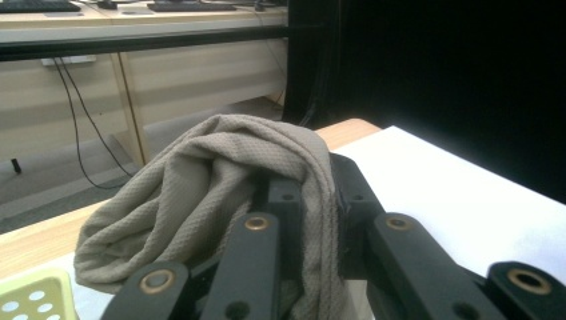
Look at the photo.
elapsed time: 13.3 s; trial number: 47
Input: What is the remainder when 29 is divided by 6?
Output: The remainder is 5.
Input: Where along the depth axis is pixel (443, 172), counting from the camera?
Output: About 51.7 centimetres from the camera.
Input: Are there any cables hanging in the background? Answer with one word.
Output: Yes
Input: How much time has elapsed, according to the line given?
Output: 13.3 s
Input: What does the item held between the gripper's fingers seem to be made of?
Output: Woven fabric
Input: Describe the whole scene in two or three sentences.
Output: A dark gripper holds a bunched-up, greyish-beige cloth above a light wood table with a white sheet-like surface on it. Part of a yellow-green item with round holes shows at the lower left. Behind the table are pale desks, hanging cables and a large black area on the right.
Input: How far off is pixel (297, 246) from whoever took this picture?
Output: Pixel (297, 246) sits about 8.0 centimetres away.
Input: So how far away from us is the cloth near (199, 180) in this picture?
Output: Maybe 10.0 centimetres.
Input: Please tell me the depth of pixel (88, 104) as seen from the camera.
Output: It's about 120.4 centimetres away.
